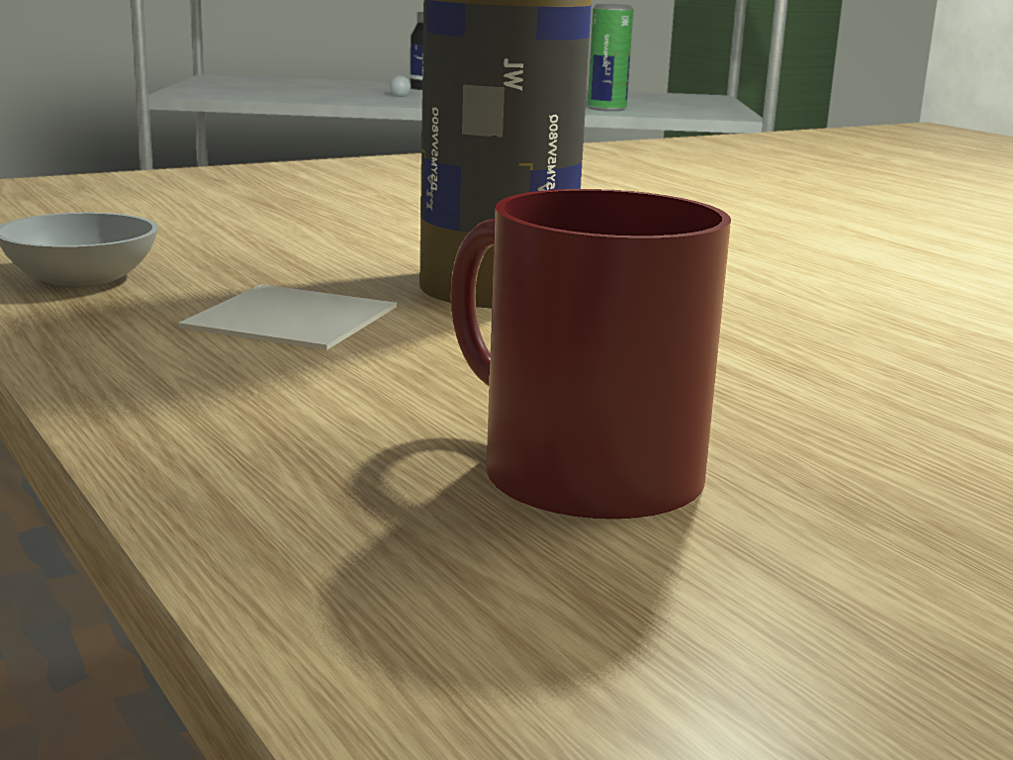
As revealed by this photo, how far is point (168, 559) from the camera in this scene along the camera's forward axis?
387mm

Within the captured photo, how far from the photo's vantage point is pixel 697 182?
3.434 feet

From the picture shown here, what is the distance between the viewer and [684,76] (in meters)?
2.08

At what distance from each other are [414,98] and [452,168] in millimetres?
1093

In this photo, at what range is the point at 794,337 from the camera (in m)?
0.64

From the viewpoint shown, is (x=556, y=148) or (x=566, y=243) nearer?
(x=566, y=243)

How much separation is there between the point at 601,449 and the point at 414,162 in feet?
2.33

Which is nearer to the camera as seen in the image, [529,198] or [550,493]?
[550,493]

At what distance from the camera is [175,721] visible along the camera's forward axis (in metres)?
1.67

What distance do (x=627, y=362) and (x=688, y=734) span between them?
0.443 ft

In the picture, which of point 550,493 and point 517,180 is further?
point 517,180

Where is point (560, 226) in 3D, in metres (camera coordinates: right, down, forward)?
(0.020, -0.058, 0.469)

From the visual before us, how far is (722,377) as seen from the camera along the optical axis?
57.2 centimetres

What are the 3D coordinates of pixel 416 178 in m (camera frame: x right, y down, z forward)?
(-0.073, -0.164, 1.015)

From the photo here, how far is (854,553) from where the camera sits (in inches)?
16.10

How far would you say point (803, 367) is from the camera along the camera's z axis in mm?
590

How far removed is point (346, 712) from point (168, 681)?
0.07m
